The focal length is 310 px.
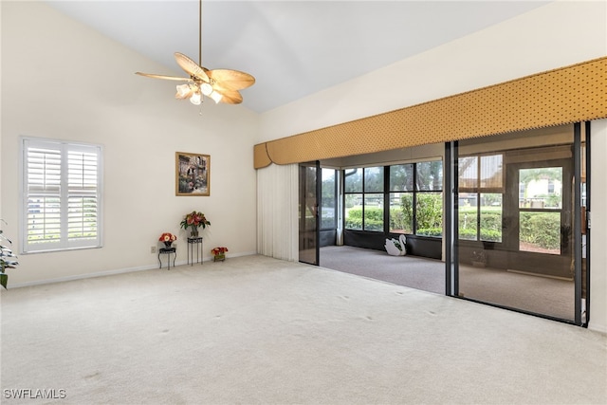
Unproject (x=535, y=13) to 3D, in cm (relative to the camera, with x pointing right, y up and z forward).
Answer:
(250, 203, 330)

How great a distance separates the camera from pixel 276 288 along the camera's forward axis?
451cm

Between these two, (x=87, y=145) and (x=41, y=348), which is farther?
(x=87, y=145)

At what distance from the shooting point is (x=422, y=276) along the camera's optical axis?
5305 millimetres

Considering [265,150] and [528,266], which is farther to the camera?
[265,150]

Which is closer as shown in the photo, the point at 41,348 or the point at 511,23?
the point at 41,348

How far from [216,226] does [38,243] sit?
9.62 ft

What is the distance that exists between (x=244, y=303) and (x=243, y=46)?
3972 millimetres

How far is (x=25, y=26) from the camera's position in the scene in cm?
456

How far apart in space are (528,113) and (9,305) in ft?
21.3

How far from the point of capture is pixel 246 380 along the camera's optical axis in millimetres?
2225

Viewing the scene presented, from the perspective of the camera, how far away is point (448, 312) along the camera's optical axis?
354 cm

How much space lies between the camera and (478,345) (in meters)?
2.73

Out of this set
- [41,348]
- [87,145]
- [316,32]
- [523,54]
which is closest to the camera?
[41,348]

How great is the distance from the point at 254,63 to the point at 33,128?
357 cm

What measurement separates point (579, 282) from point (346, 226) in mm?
6273

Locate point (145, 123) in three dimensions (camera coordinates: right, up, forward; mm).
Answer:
(-2933, 1462, 5680)

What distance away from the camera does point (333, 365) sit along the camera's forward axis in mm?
2418

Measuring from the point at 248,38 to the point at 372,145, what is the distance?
254cm

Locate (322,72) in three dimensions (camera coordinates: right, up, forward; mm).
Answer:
(329, 2198, 5172)

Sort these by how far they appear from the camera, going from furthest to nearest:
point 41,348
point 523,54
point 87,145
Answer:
point 87,145
point 523,54
point 41,348

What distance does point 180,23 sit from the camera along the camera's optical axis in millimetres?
4645

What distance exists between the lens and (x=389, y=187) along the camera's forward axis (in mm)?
8242
